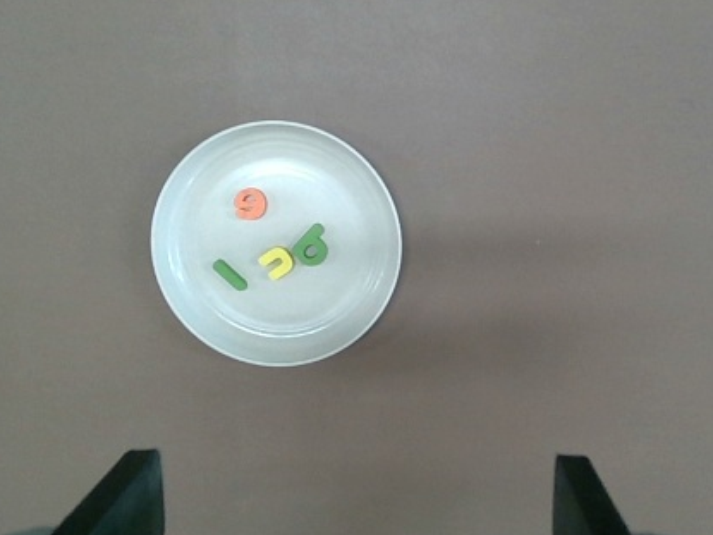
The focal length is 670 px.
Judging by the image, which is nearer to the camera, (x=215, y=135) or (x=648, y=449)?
(x=215, y=135)

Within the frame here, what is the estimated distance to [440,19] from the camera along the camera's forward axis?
0.51 meters

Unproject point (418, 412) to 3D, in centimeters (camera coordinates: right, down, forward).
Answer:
(5.4, 12.4, 58.2)

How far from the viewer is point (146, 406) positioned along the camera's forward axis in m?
0.59

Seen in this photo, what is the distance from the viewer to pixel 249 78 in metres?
0.53

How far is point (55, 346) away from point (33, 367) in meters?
0.03

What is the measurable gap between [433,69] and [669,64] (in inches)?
7.54

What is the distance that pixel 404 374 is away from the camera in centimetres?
57.6

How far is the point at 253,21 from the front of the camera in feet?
1.71

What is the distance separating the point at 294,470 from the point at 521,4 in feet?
1.43

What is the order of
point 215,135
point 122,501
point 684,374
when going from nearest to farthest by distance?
point 122,501
point 215,135
point 684,374

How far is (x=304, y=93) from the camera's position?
1.743 feet

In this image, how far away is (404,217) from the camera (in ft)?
1.80

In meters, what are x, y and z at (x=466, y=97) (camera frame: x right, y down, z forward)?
(0.089, -0.138, 0.525)

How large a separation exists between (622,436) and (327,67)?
405mm

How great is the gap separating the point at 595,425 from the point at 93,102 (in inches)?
19.73

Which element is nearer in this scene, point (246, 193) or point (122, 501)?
point (122, 501)

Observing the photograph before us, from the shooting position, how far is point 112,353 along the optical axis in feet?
1.92

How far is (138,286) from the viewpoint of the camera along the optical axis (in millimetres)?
572

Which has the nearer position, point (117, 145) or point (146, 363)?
point (117, 145)

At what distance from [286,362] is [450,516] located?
0.681 feet

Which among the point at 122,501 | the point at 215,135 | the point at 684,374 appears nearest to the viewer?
the point at 122,501

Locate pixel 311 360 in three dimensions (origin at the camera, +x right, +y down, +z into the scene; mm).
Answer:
(-35, 75, 551)
